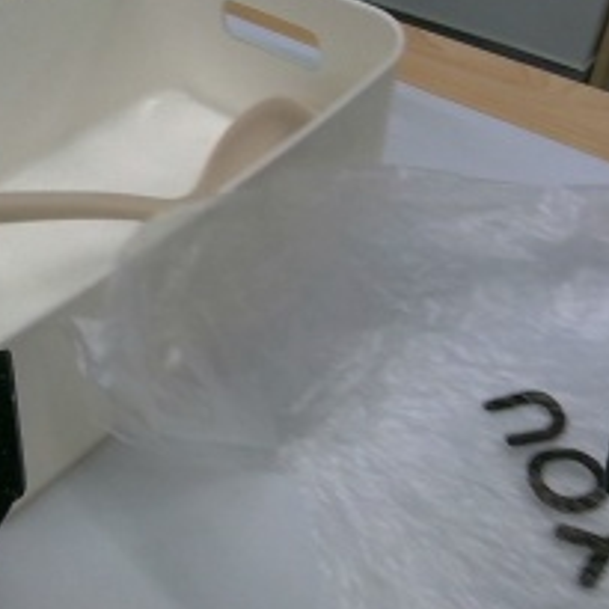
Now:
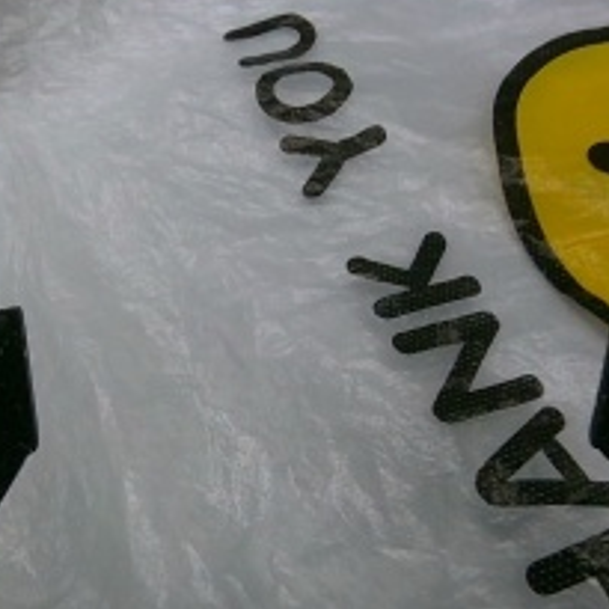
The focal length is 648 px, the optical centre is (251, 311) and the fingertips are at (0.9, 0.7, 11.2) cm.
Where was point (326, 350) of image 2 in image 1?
out of view
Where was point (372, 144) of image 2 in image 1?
out of view
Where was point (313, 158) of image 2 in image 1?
[585, 549]
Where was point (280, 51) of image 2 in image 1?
[539, 431]
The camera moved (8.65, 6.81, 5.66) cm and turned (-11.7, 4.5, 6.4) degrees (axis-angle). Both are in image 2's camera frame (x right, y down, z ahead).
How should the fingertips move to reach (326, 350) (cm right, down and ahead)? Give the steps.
Match in image 1: out of view, so can't triangulate
Depth by eye ≈ 15.8 cm
Right of the camera = (x − centre x) × depth / focal length = (326 − 251) × 15.8 / 648 = 1.8 cm
Down from the camera = (y − centre y) × depth / focal length = (350 − 311) × 15.8 / 648 = 1.0 cm
Offset = (right, down, depth) − fingertips = (1.8, 1.0, 15.8) − (0.9, 0.7, 11.2) = (0.9, 0.3, 4.6) cm
Between the fingers? no
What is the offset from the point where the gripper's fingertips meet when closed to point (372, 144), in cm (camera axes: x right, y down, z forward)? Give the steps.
Match in image 1: out of view, so can't triangulate
Depth by eye ≈ 19.2 cm
Right of the camera = (x − centre x) × depth / focal length = (372 − 251) × 19.2 / 648 = 3.6 cm
Down from the camera = (y − centre y) × depth / focal length = (144 − 311) × 19.2 / 648 = -4.9 cm
Offset = (right, down, depth) − fingertips = (3.6, -4.9, 19.2) − (0.9, 0.7, 11.2) = (2.7, -5.6, 8.0) cm
Between the fingers? no
